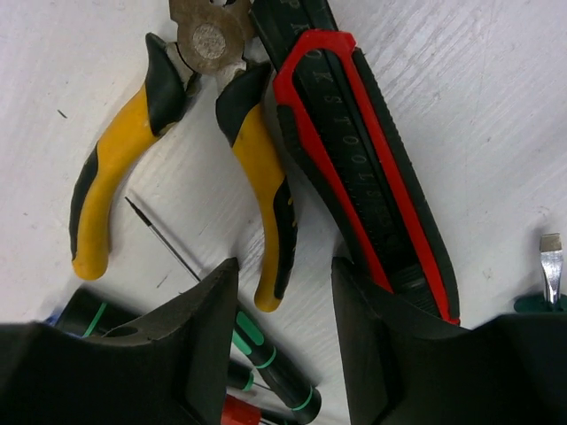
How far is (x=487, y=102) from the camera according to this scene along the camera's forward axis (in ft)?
0.376

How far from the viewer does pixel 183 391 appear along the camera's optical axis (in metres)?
0.073

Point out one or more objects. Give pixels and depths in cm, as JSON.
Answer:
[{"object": "yellow-handled pliers", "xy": [258, 159], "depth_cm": 11.3}, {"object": "red-black-handled pliers", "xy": [362, 176], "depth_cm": 11.6}]

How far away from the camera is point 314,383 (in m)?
0.191

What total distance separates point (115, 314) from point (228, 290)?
0.066 meters

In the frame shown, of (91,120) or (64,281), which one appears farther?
(64,281)

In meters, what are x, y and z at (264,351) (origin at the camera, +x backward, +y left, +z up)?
(-0.163, 0.011, -0.064)

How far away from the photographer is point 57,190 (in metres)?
0.131

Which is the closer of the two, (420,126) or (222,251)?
(420,126)

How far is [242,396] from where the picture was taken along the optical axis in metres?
0.196

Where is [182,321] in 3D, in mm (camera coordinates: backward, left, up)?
(-82, 25, -25)

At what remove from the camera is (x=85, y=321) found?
14.8cm

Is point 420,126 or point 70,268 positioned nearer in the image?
point 420,126

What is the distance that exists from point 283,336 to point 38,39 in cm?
15.1

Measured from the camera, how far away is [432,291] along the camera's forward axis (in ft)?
0.438

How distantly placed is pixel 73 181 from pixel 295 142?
3.38 inches

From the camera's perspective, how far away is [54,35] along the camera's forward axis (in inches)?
4.11

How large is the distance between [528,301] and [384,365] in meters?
0.127
